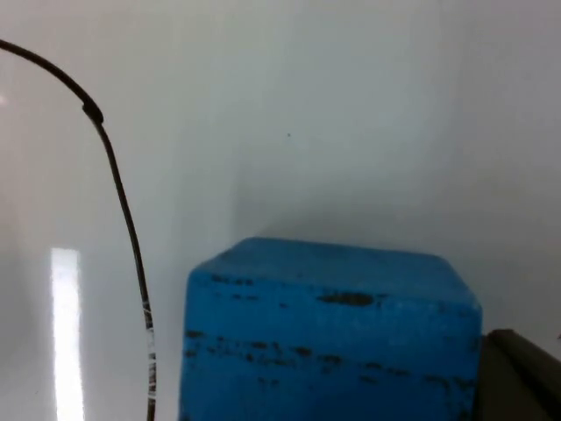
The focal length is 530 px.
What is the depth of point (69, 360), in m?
0.16
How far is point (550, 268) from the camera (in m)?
0.13
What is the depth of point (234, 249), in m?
0.12
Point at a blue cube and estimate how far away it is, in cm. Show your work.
Pixel: (324, 342)
Endpoints: (184, 329), (480, 329)
Size in pixels = 480 - 184 = 296 px
True size ~ 5.2 cm
Depth = focal length * true size / size in pixels = 530 * 5.2 / 296 = 9.3 cm
